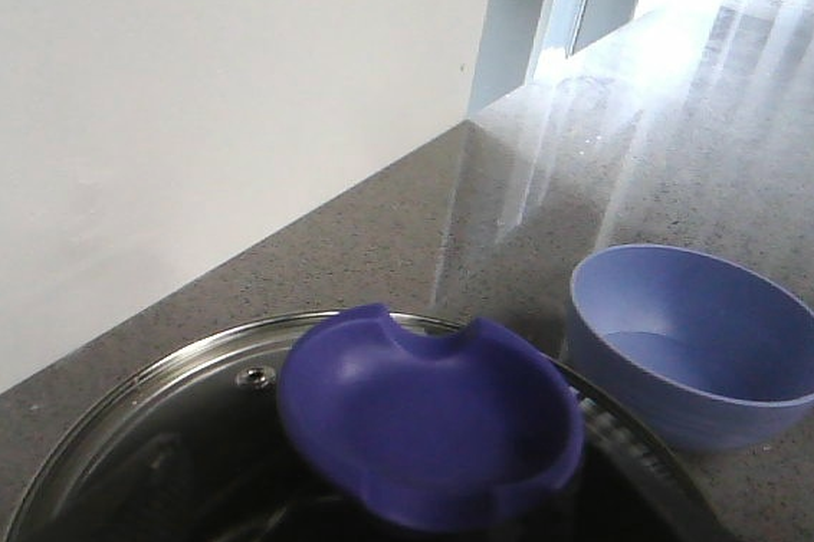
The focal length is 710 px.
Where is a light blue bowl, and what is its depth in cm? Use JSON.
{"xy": [698, 344], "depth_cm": 47.5}
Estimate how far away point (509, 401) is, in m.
0.149
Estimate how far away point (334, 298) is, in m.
0.489
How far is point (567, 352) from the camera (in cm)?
47.0
